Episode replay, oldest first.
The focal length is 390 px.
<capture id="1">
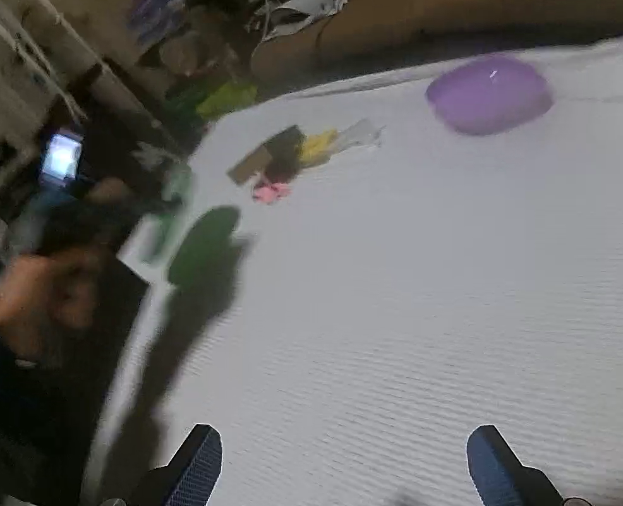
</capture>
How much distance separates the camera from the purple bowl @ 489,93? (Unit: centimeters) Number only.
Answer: 40.2
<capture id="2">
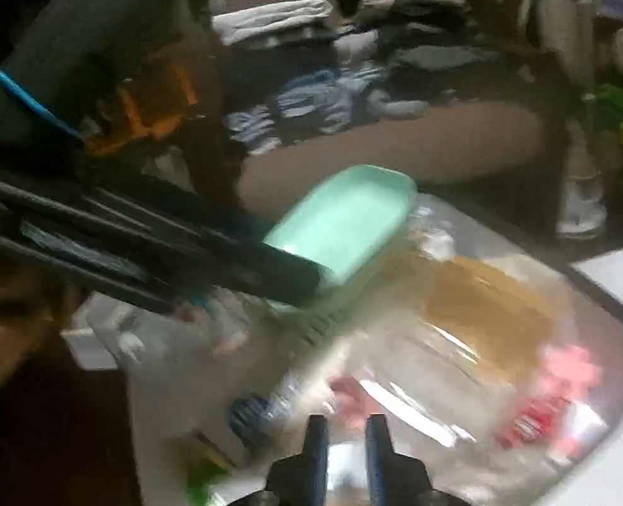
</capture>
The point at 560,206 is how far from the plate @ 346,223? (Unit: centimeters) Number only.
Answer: 88.4
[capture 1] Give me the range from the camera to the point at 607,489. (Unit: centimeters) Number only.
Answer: 13.7
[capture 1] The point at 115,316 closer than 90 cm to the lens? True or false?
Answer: True.
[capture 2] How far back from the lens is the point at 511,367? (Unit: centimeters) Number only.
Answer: 21.2
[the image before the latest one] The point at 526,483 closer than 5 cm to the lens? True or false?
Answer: False.
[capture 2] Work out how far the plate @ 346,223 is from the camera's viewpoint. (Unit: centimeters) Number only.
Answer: 29.2
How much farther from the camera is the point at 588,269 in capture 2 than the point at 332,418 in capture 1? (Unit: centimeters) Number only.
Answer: 11.7
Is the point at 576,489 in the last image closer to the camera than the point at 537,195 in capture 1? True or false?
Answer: True.
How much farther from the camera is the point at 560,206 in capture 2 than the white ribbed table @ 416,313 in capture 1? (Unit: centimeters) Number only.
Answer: 60.8
